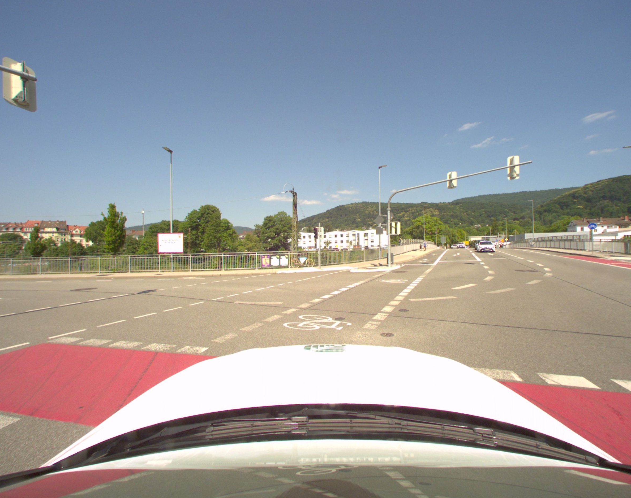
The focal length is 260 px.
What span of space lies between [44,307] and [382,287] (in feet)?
35.0

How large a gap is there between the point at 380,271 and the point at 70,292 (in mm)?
14605

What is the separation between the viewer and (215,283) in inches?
483

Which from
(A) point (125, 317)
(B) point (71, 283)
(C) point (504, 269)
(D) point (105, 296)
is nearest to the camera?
(A) point (125, 317)

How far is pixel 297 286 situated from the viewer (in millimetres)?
10214

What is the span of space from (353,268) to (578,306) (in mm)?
13929

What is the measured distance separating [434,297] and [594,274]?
10007 millimetres

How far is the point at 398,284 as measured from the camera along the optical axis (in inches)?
390

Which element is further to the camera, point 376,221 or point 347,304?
point 376,221

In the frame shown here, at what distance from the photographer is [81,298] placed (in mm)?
9186

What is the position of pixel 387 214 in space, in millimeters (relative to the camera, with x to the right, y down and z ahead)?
(5145, -2428, 18231)

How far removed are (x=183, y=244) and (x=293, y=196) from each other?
44.2 ft

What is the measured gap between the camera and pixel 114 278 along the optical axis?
1756 centimetres

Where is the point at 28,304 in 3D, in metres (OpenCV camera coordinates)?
(-9.21, 1.75, 8.51)

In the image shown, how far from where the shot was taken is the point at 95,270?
66.3ft

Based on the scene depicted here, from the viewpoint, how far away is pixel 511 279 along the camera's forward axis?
33.7ft

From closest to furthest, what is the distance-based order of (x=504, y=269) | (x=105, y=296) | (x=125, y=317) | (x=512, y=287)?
(x=125, y=317) → (x=512, y=287) → (x=105, y=296) → (x=504, y=269)

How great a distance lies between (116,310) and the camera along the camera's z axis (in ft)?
23.0

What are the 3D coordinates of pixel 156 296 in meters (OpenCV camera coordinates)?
(-5.52, 1.62, 9.11)

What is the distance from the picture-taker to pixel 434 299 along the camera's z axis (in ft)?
22.6

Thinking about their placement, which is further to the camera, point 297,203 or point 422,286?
point 297,203

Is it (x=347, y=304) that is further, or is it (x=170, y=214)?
(x=170, y=214)

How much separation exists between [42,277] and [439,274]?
85.0ft
